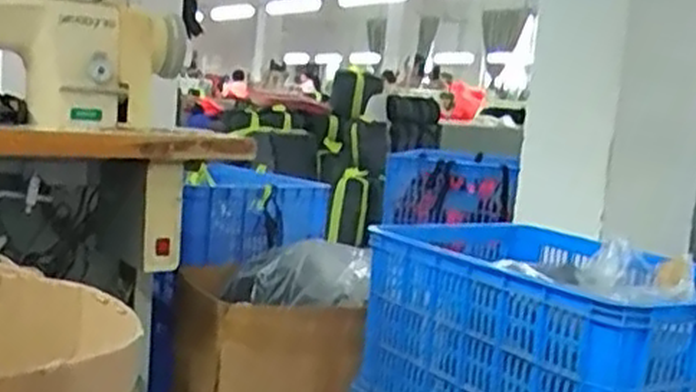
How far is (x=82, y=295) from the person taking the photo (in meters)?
0.837

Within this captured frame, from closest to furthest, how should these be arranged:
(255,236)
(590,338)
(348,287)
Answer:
(590,338) → (348,287) → (255,236)

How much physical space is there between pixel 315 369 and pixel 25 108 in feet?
2.230

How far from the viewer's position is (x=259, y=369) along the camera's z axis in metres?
1.499

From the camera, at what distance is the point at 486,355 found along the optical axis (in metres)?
1.250

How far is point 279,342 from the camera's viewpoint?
148.1cm

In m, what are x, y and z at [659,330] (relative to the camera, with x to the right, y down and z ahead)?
(0.400, 0.175, 1.093)

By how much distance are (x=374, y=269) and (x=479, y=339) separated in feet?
0.927

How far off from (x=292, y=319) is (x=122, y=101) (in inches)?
19.43

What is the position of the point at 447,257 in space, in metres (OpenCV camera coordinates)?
(0.155, 0.098, 1.297)

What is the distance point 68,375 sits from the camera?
1.769 ft

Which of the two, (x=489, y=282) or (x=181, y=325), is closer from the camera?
(x=489, y=282)

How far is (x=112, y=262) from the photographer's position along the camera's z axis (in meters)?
1.490

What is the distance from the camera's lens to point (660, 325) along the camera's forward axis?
3.560ft

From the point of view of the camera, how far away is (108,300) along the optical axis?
2.625ft

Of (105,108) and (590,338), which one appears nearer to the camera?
(590,338)

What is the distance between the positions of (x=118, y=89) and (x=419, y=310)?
63.0 centimetres

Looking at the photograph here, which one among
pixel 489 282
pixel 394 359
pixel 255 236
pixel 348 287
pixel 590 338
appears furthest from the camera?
pixel 255 236

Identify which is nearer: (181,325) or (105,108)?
(105,108)

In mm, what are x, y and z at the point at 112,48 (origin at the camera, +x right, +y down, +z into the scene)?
(-391, -247, 1327)

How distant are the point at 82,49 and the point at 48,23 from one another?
71 mm

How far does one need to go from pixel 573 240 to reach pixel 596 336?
1.510 feet

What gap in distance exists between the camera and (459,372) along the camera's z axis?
129.9 centimetres
